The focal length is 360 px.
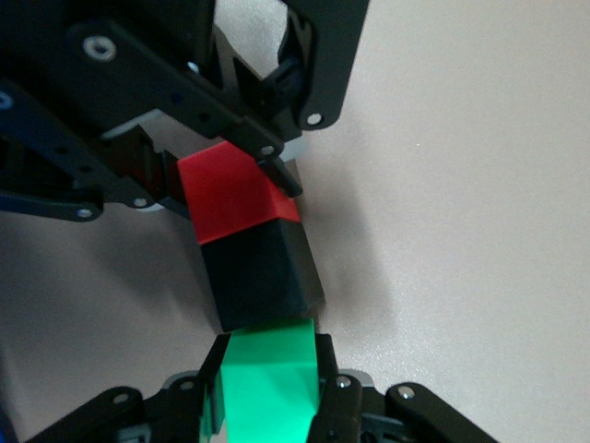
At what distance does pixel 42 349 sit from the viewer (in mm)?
184

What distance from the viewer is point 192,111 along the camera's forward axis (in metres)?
0.088

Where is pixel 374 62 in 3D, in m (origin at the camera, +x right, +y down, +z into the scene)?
(0.038, -0.079, 0.175)

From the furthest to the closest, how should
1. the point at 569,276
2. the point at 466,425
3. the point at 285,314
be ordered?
the point at 569,276, the point at 285,314, the point at 466,425

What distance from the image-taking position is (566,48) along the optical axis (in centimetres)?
17.0

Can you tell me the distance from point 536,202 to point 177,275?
0.180m

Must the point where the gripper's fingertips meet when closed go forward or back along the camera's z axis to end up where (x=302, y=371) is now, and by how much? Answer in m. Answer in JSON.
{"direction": "back", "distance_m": 0.042}

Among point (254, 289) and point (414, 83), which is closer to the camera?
point (254, 289)

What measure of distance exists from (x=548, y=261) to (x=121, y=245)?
0.696 ft

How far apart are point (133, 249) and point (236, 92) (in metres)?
0.119

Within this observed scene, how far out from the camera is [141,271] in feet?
0.594

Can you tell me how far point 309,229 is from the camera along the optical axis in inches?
6.97

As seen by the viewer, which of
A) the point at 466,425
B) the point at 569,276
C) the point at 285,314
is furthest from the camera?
the point at 569,276

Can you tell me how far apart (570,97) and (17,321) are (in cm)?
30.0

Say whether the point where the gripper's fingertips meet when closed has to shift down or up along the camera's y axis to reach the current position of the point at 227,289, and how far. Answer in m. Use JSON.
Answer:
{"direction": "up", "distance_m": 0.034}

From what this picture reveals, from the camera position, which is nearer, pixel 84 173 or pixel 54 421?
pixel 84 173

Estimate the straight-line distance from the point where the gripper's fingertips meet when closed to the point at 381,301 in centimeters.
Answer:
5.7

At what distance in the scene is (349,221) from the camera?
0.176m

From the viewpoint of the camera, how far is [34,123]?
3.16 inches

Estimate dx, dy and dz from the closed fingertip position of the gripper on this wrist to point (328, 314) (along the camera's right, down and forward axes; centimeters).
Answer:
(2.6, -1.5, 1.2)

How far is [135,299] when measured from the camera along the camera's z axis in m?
0.181

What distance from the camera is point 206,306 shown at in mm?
179

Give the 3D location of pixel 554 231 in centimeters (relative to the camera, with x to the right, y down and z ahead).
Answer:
(12.4, 0.4, 17.0)

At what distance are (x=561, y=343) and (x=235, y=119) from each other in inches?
7.21

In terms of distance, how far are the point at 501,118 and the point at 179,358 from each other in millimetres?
198

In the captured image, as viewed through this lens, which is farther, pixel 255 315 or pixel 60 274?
pixel 60 274

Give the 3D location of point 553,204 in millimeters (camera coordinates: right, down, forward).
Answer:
(124, -9, 170)
